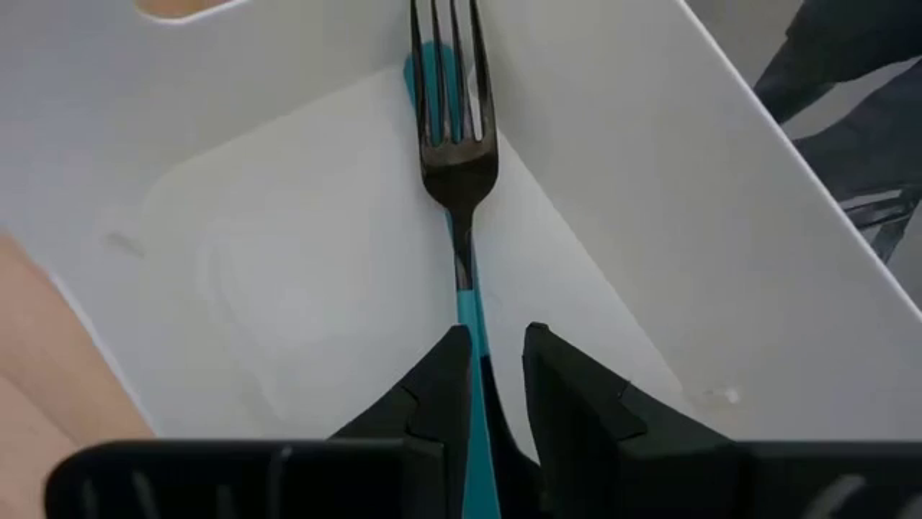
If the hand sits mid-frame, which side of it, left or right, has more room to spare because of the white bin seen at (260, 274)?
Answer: Right
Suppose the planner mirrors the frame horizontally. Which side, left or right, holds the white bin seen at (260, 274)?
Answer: Right
